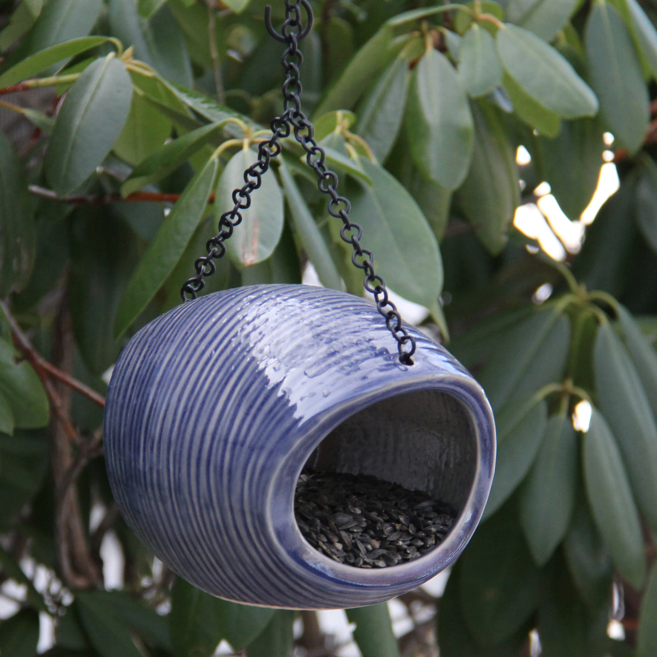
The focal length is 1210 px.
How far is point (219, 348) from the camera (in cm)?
44.9
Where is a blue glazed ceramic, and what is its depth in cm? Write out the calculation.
Position in the image: (275, 419)
Endpoints: (104, 434), (493, 443)
Apparent size = √((493 − 104)² + (443 − 434)²) = 389 px
Real size ≈ 14.4 cm
Distance = focal length × real size ÷ apparent size = 1210 × 14.4 ÷ 389 = 44.8 cm
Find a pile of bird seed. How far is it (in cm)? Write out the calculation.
Position in the image: (368, 519)
Endpoints: (294, 505), (445, 533)
Apparent size = √((445 − 294)² + (533 − 505)²) = 154 px
Real size ≈ 6.2 cm
Distance = focal length × real size ÷ apparent size = 1210 × 6.2 ÷ 154 = 48.7 cm
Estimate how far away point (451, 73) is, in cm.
65.6
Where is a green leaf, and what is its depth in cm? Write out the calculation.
Position in the image: (613, 500)
Endpoints: (593, 410), (637, 588)
Apparent size = √((637 − 593)² + (588 − 410)²) = 183 px
Real size ≈ 10.9 cm
Distance = focal length × real size ÷ apparent size = 1210 × 10.9 ÷ 183 = 72.1 cm
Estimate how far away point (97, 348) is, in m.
0.745
